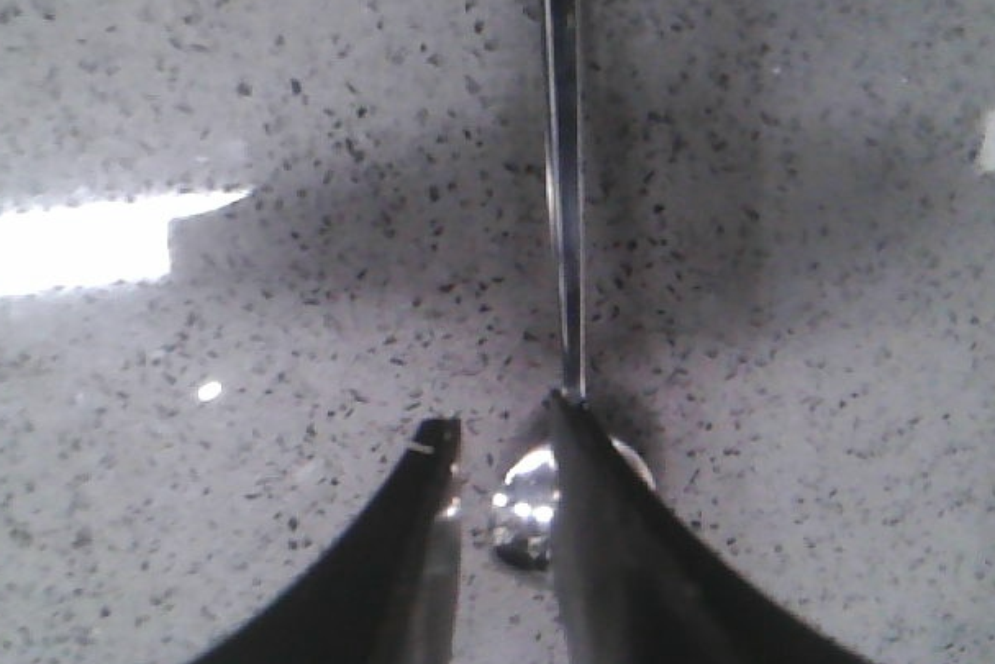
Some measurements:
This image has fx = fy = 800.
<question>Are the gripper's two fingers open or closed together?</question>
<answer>The gripper's fingers are open, with a gap between them.</answer>
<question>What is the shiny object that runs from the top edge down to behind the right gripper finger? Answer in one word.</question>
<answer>Spoon</answer>
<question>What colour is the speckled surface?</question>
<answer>Light grey with dark specks</answer>
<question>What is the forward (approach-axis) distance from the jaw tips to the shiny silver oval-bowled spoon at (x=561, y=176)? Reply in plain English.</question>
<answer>Only counting the approach direction, the shiny silver oval-bowled spoon at (x=561, y=176) is forward of the fingertip plane by 5.6 cm.</answer>
